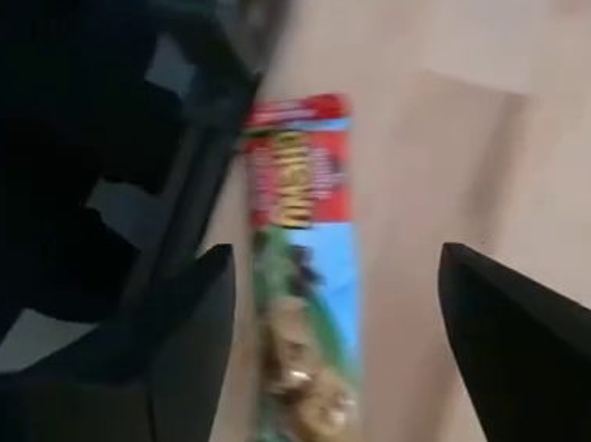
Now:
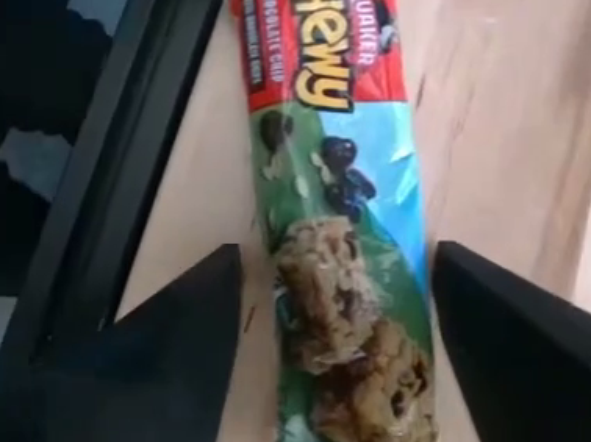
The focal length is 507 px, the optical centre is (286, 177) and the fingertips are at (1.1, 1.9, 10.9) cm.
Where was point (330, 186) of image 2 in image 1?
[293, 276]
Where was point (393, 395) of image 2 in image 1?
[325, 411]
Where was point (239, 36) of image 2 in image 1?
[244, 174]
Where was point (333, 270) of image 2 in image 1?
[289, 331]
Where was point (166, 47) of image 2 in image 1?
[201, 177]
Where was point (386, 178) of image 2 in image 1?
[334, 272]
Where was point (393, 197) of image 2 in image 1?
[337, 285]
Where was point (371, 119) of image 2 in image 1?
[324, 233]
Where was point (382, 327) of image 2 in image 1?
[321, 368]
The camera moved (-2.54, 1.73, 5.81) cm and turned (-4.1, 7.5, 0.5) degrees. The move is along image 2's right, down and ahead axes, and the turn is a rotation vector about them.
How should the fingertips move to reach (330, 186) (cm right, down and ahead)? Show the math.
Same point in image 1: (293, 276)
Lens distortion: small
Corrected for the turn = (293, 276) rotated by (4.1, -7.5, -0.5) degrees = (227, 239)
Disparity in x = 227 - 330 = -103 px
Pixels from centre = 227 - 286 = -59 px
Depth = (focal length · move right - pixels from centre · move ahead) / disparity = (507 · (-2.54) - (-59) · 5.81) / (-103) = (-1287.78 - (-342.79)) / (-103) = -944.99 / (-103) = 9.2 cm
Right of the camera = (x - centre x) · depth / focal length = (330 - 286) · 9.2 / 507 = 0.8 cm
Down from the camera = (y - centre y) · depth / focal length = (186 - 177) · 9.2 / 507 = 0.2 cm
From the fingertips = (right, down, depth) - fingertips = (0.8, 0.2, 9.2) - (1.1, 1.9, 10.9) = (-0.3, -1.7, -1.7) cm
Would closing now pinch that exact spot? no
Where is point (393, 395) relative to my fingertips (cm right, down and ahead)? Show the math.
Same point in image 1: (325, 411)
Lens distortion: small
Corrected for the turn = (325, 411) rotated by (4.1, -7.5, -0.5) degrees = (260, 368)
Disparity in x = 260 - 393 = -133 px
Pixels from centre = 260 - 286 = -26 px
Depth = (focal length · move right - pixels from centre · move ahead) / disparity = (507 · (-2.54) - (-26) · 5.81) / (-133) = (-1287.78 - (-151.06)) / (-133) = -1136.72 / (-133) = 8.5 cm
Right of the camera = (x - centre x) · depth / focal length = (393 - 286) · 8.5 / 507 = 1.8 cm
Down from the camera = (y - centre y) · depth / focal length = (395 - 177) · 8.5 / 507 = 3.7 cm
From the fingertips = (right, down, depth) - fingertips = (1.8, 3.7, 8.5) - (1.1, 1.9, 10.9) = (0.7, 1.8, -2.4) cm
Would closing now pinch that exact spot? maybe
